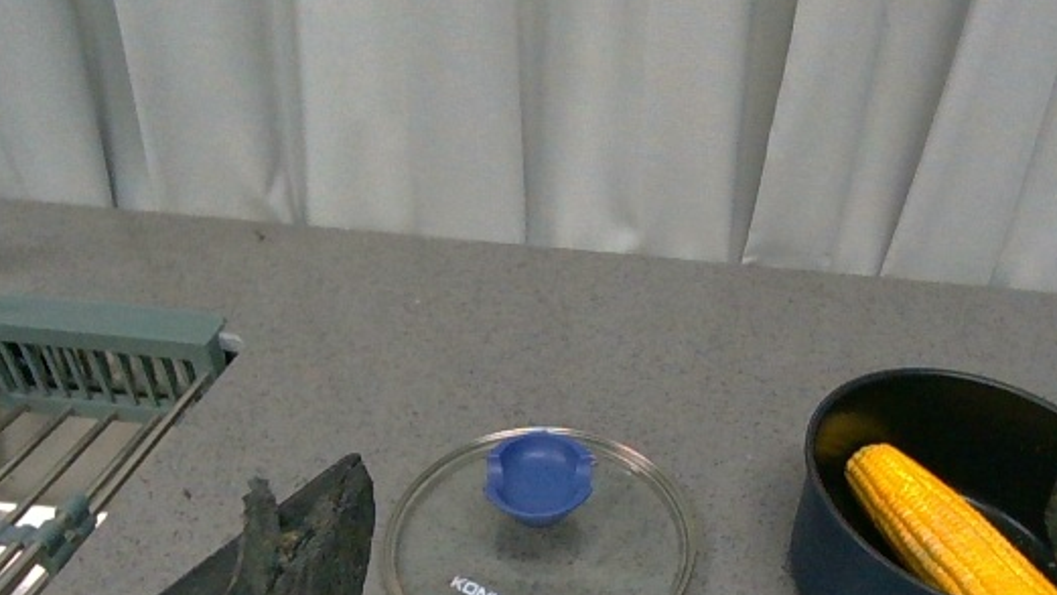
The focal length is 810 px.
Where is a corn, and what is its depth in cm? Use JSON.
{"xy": [940, 537], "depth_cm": 39.0}
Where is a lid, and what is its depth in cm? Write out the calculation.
Position in the image: (538, 549)
Endpoints: (384, 552), (694, 552)
Span in pixels = 694 − 384 = 310 px
Real span ≈ 16.9 cm
Distance = focal length × real span ÷ span in pixels = 810 × 16.9 ÷ 310 = 44.2 cm
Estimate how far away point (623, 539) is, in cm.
45.7
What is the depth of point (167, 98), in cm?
68.9
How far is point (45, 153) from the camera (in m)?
0.730
